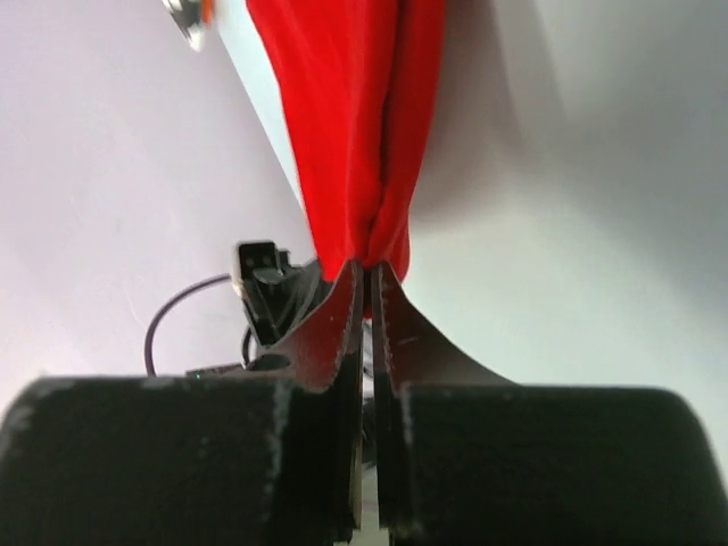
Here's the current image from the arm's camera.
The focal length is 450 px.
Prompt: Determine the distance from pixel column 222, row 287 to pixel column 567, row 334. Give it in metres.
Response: 0.700 m

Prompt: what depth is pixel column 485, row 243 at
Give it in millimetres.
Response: 193 mm

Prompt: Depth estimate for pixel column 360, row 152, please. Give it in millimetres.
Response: 154 mm

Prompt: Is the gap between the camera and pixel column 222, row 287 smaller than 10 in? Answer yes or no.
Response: no

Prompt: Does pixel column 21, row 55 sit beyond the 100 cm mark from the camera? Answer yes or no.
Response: no

